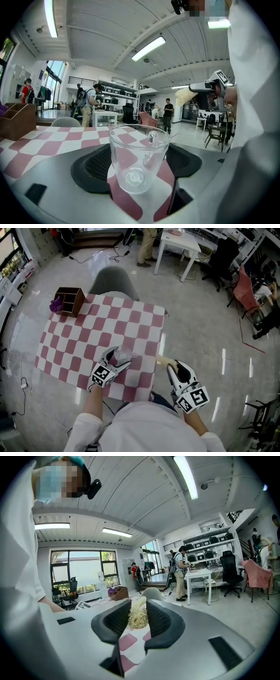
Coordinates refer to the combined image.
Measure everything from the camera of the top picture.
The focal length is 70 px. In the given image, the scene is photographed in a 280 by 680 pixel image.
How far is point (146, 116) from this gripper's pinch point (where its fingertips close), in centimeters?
225.7

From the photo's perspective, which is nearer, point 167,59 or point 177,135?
point 167,59

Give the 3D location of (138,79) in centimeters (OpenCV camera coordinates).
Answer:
(-14.6, -190.4, 366.0)

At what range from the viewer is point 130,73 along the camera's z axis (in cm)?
336.2

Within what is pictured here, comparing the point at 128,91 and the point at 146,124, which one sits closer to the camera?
the point at 146,124

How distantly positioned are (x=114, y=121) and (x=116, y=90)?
4.728ft

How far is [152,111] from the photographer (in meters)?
2.630

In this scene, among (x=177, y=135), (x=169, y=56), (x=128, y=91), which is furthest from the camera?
(x=128, y=91)

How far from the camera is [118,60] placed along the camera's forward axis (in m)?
2.180

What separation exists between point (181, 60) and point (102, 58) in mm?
3106

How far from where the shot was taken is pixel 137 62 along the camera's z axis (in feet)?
7.973

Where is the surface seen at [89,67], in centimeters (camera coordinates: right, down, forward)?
(-538.5, -457.7, 511.7)

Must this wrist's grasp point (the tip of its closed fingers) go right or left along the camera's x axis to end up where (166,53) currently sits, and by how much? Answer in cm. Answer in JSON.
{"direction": "right", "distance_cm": 88.0}

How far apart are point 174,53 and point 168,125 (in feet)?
9.110

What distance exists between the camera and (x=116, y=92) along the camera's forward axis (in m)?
2.598

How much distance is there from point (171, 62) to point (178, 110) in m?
4.360

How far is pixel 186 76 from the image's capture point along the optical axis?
2.829 m

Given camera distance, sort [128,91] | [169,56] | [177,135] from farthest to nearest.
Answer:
[128,91]
[177,135]
[169,56]

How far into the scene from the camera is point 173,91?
5.276m

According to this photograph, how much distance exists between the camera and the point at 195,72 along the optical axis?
7.397ft

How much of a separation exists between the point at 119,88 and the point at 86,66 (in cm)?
614.9

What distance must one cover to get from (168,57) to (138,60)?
1.202m

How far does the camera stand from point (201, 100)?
0.193 metres

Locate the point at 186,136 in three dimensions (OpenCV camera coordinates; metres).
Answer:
(1.918, 1.028, 2.336)

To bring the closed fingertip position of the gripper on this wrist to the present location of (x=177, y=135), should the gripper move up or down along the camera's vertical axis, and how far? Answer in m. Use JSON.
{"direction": "down", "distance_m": 0.940}

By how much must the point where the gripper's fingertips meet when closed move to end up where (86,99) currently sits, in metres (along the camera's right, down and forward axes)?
(-1.372, -0.371, 1.270)

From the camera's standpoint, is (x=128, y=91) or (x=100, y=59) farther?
(x=128, y=91)
